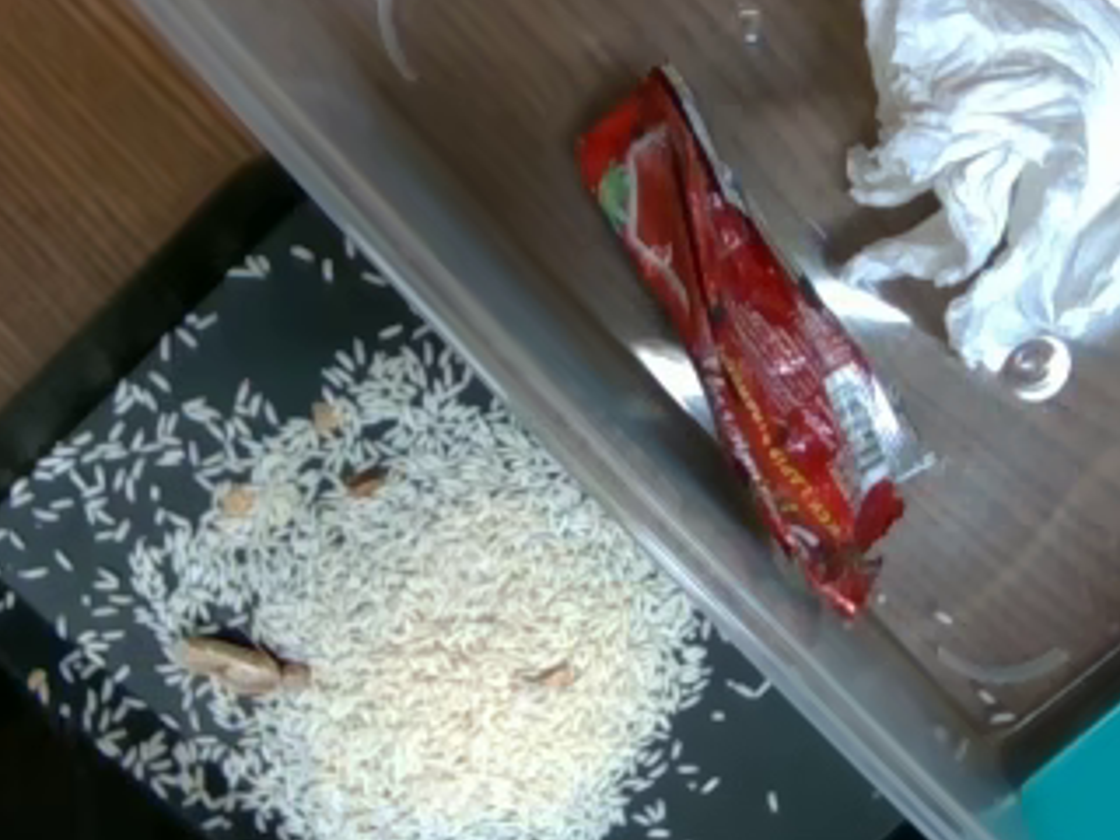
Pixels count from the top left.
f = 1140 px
Were the crinkled red snack wrapper seen at <813, 435> swapped with the white tissue seen at <1086, 145>, would the crinkled red snack wrapper seen at <813, 435> move toward the left side of the frame? no
Someone faces the lens and wants the white tissue seen at <1086, 145>. Starting from the crinkled red snack wrapper seen at <813, 435>, which way should they reach, their right or left? left
